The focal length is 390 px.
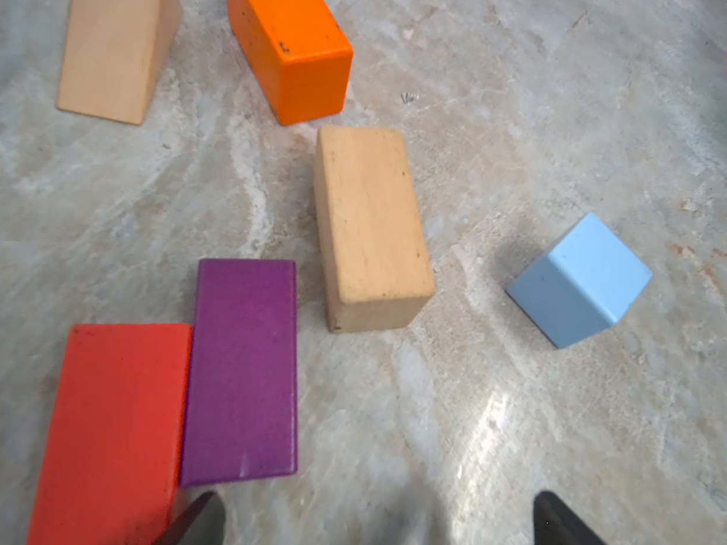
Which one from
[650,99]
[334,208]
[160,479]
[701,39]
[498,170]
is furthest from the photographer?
[701,39]

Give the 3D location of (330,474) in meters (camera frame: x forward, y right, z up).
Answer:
(0.117, -0.010, -0.057)

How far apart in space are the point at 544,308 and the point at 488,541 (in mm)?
75

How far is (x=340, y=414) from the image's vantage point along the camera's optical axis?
0.409ft

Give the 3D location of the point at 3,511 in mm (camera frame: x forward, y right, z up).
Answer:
(101, -89, -56)

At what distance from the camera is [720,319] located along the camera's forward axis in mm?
169

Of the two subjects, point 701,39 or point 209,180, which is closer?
point 209,180

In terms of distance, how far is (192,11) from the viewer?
0.591 ft

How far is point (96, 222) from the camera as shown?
0.14m

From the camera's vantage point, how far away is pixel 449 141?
0.18 meters

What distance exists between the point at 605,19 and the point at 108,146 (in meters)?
0.29

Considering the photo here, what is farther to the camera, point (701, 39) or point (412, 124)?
point (701, 39)

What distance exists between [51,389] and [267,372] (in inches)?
2.37

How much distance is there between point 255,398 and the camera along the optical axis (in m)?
0.11

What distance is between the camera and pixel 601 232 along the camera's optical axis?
136mm

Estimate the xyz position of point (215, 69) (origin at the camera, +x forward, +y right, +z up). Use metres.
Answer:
(0.170, -0.061, 0.079)

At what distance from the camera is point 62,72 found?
0.486 feet

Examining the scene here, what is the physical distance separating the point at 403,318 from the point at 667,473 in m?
0.11

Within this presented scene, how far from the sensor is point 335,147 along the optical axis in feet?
0.42

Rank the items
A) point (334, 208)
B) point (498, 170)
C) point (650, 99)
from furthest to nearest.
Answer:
1. point (650, 99)
2. point (498, 170)
3. point (334, 208)

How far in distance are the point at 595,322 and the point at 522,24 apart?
180 mm

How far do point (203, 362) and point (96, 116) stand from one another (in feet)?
0.33
